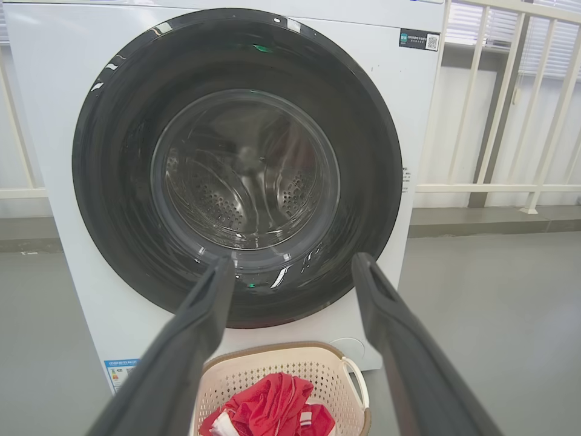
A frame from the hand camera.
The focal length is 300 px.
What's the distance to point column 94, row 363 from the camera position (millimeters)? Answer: 742 millimeters
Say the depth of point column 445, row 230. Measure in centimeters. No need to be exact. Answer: 153 centimeters
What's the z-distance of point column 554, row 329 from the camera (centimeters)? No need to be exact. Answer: 85 centimeters
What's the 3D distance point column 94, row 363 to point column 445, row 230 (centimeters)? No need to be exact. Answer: 158 centimeters
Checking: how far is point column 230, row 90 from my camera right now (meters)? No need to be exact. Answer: 0.43 meters
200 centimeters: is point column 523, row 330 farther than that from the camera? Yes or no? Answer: No
